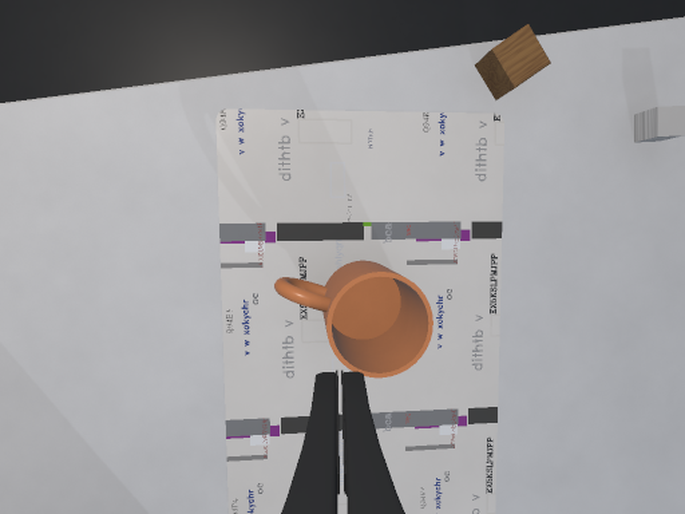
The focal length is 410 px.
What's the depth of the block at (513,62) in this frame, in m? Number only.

0.288

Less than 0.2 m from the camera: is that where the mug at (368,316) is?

No

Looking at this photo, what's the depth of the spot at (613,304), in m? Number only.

0.345

